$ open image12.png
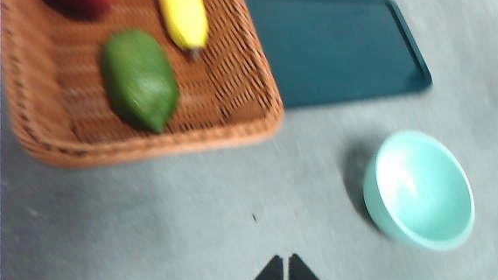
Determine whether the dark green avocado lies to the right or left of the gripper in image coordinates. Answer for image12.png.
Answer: left
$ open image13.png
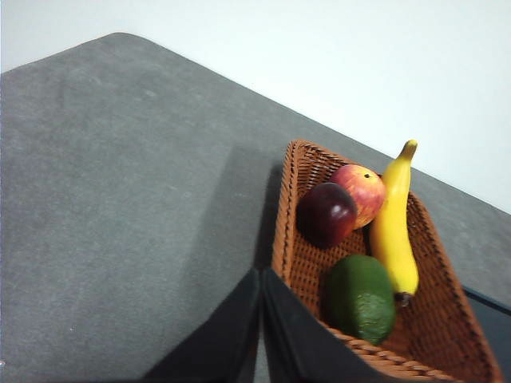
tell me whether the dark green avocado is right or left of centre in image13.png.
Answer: right
